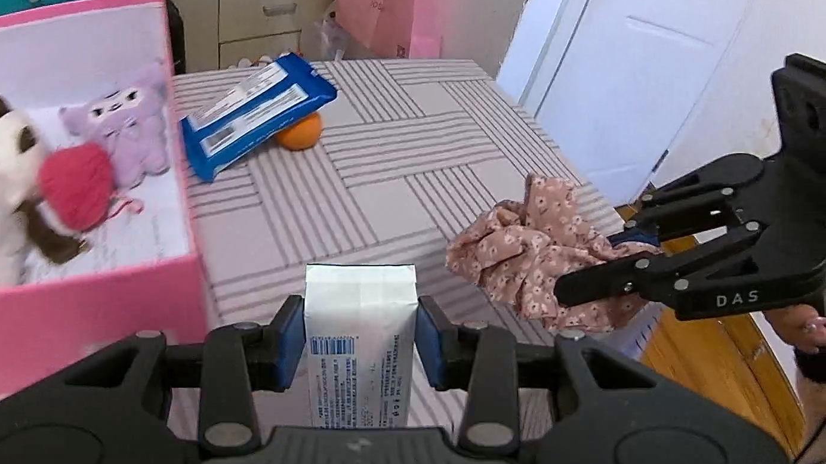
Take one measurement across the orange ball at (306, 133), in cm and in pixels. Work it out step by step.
Actual size ≈ 3.9 cm
Endpoints: (283, 147), (322, 124)
Size in pixels = √((322 − 283)² + (147 − 124)²) = 45 px
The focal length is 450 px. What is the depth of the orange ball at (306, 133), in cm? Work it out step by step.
Distance from the camera = focal length × actual size / size in pixels = 450 × 3.9 / 45 = 39.0 cm
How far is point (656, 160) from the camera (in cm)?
132.5
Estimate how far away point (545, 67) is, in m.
0.78
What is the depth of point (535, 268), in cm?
21.8
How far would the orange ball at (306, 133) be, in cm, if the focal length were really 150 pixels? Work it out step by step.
Distance from the camera = focal length × actual size / size in pixels = 150 × 3.9 / 45 = 13.0 cm
